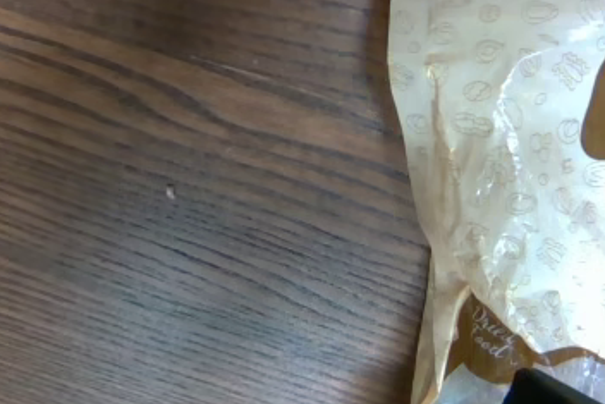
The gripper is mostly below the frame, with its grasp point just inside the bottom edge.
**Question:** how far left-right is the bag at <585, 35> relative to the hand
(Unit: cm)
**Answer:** right by 7.2

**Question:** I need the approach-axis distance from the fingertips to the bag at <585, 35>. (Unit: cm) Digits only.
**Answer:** 4.4

